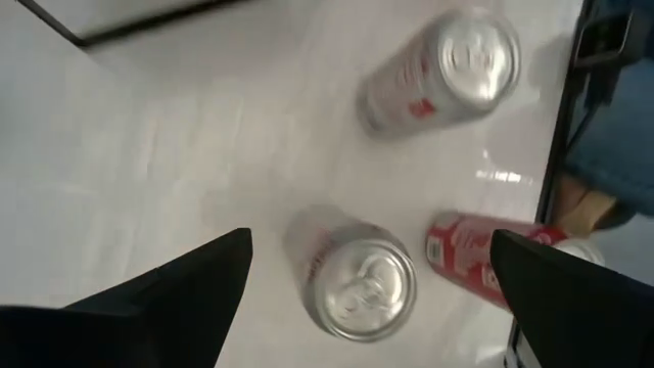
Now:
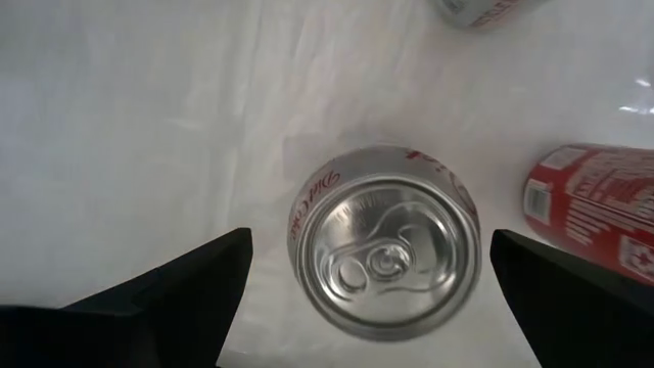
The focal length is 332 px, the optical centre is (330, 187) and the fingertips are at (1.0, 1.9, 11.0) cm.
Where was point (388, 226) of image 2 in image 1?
[367, 270]
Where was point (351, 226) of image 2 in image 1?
[347, 272]
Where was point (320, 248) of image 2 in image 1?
[330, 287]
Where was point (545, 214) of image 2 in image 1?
[440, 258]
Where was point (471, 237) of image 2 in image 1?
[412, 274]
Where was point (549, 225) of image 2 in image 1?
[443, 266]
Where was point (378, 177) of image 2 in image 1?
[360, 242]
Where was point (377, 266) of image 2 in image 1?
[364, 295]
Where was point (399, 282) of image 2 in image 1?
[376, 304]
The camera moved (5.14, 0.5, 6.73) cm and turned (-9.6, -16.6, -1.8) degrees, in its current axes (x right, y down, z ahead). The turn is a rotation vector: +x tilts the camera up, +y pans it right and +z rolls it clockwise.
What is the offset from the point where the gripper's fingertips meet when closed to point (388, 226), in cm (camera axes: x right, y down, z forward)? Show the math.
Match in image 1: (367, 270)
Lens distortion: small
Corrected for the turn = (367, 270) rotated by (9.6, 16.6, 1.8) degrees = (466, 219)
Disparity in x = 466 - 388 = 78 px
Pixels from centre = 466 - 330 = 136 px
Depth = (focal length * move right - pixels from centre * move ahead) / disparity = (332 * 5.14 - 136 * 6.73) / 78 = (1706.48 - 915.28) / 78 = 791.2 / 78 = 10.1 cm
Right of the camera = (x - centre x) * depth / focal length = (388 - 330) * 10.1 / 332 = 1.8 cm
Down from the camera = (y - centre y) * depth / focal length = (226 - 187) * 10.1 / 332 = 1.2 cm
From the fingertips = (right, down, depth) - fingertips = (1.8, 1.2, 10.1) - (1.0, 1.9, 11.0) = (0.8, -0.7, -0.9) cm
If I closed now, would that point be between the fingertips? yes
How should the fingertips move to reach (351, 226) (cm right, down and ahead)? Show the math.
Match in image 1: (347, 272)
Lens distortion: small
Corrected for the turn = (347, 272) rotated by (9.6, 16.6, 1.8) degrees = (444, 219)
Disparity in x = 444 - 351 = 93 px
Pixels from centre = 444 - 330 = 114 px
Depth = (focal length * move right - pixels from centre * move ahead) / disparity = (332 * 5.14 - 114 * 6.73) / 93 = (1706.48 - 767.22) / 93 = 939.26 / 93 = 10.1 cm
Right of the camera = (x - centre x) * depth / focal length = (351 - 330) * 10.1 / 332 = 0.6 cm
Down from the camera = (y - centre y) * depth / focal length = (226 - 187) * 10.1 / 332 = 1.2 cm
From the fingertips = (right, down, depth) - fingertips = (0.6, 1.2, 10.1) - (1.0, 1.9, 11.0) = (-0.4, -0.7, -0.9) cm
If I closed now, would that point be between the fingertips? yes
